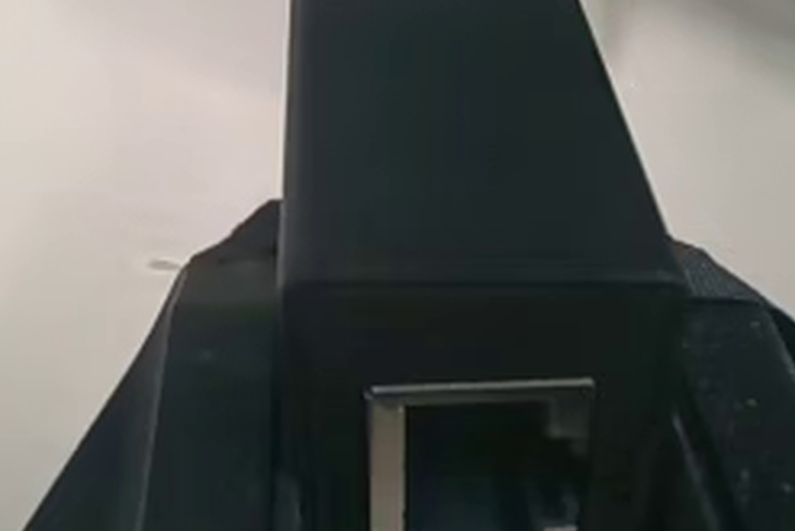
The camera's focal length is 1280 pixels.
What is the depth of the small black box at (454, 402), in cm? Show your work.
Actual size ≈ 2.0 cm
Edge pixels: (284, 402), (671, 402)
Size in the image = 671 - 284 = 387 px
Depth = focal length * actual size / size in the image = 1280 * 2.0 / 387 = 6.6 cm
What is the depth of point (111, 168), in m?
0.245
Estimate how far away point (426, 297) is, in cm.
6.5
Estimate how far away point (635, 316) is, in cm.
6.5
